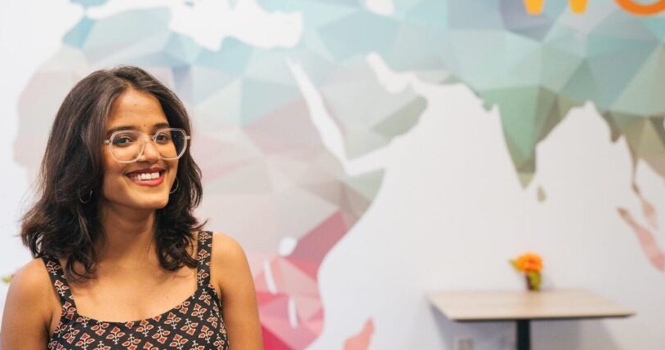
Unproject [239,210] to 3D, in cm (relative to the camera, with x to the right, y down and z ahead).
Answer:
(-43, 16, 360)

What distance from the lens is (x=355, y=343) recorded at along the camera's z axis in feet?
11.9

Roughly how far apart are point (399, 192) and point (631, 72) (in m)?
1.27

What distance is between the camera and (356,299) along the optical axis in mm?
3623

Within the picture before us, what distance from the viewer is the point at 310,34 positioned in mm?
3614

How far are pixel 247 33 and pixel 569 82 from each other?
155cm

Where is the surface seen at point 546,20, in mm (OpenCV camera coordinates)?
(1034, -745, 3643)

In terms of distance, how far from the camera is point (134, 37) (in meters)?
3.58

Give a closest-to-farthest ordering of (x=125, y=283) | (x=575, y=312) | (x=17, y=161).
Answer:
(x=125, y=283) < (x=575, y=312) < (x=17, y=161)

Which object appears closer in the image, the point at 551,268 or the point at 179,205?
the point at 179,205

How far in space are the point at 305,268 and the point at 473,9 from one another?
1.47 m

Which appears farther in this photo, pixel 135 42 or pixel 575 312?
pixel 135 42

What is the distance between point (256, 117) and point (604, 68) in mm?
1692

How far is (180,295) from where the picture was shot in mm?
1552

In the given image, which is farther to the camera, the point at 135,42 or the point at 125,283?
the point at 135,42

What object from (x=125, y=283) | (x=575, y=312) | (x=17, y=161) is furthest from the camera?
(x=17, y=161)

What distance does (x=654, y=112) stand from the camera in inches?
143

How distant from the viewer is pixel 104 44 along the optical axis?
3.58 m

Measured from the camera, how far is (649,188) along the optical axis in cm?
364

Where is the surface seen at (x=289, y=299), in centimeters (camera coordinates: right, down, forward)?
(-20, 59, 360)

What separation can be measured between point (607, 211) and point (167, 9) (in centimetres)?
230

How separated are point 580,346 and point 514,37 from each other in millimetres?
1542

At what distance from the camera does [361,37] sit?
3.62 m
